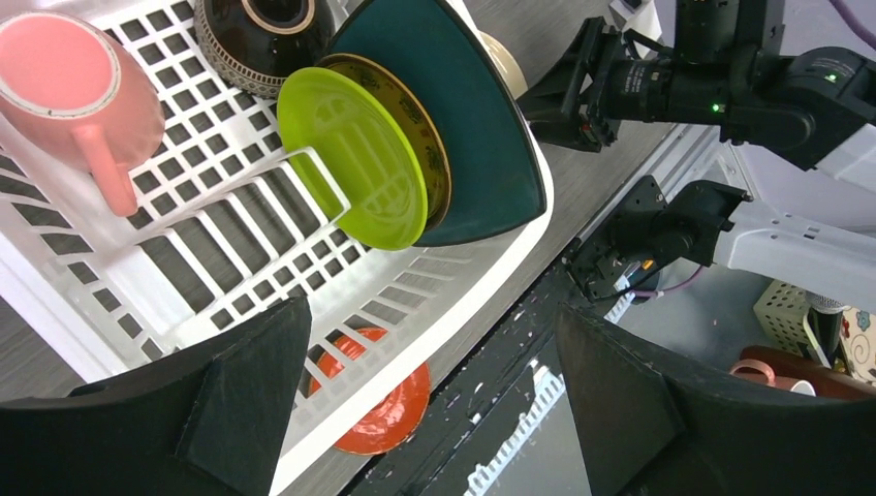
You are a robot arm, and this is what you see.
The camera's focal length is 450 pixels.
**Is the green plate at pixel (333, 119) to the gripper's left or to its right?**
left

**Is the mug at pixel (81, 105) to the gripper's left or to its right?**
left

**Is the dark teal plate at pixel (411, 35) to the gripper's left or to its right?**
left

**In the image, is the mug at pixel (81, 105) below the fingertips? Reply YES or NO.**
NO

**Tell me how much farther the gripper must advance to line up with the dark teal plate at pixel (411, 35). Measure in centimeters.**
20.3 centimeters

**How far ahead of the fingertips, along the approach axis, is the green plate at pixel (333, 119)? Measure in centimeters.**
19.8 centimeters

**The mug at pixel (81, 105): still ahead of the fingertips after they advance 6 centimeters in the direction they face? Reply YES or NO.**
YES

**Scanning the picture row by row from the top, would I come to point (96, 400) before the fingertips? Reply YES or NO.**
NO

